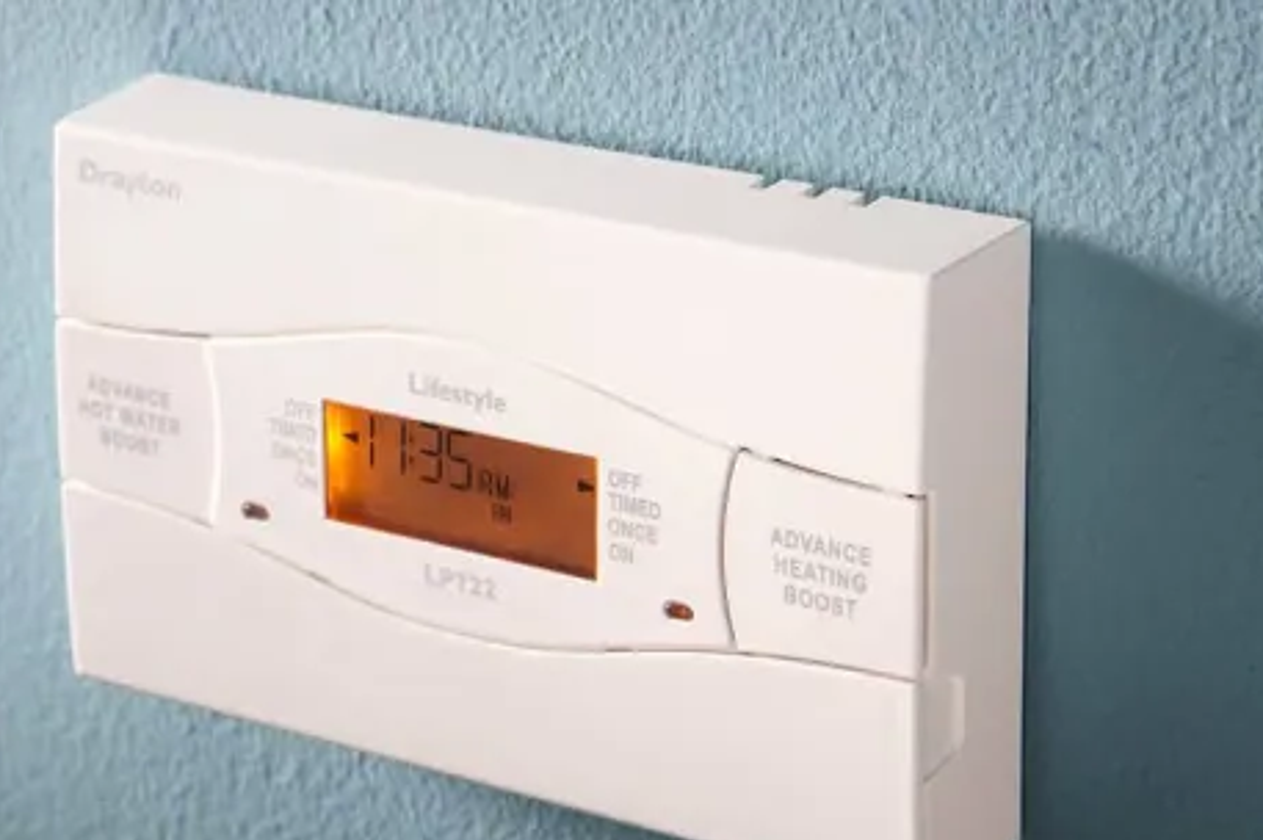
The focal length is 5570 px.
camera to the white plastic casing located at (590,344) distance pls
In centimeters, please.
It's roughly 79.2 cm from the lens.

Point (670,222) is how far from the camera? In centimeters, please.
Roughly 78.2 cm from the viewpoint.

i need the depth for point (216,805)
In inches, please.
Point (216,805) sits about 35.9 in away.

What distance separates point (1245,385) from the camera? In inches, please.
Depth: 30.2 in.

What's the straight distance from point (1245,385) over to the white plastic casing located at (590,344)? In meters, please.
0.090 m or so.

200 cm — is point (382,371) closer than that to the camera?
yes

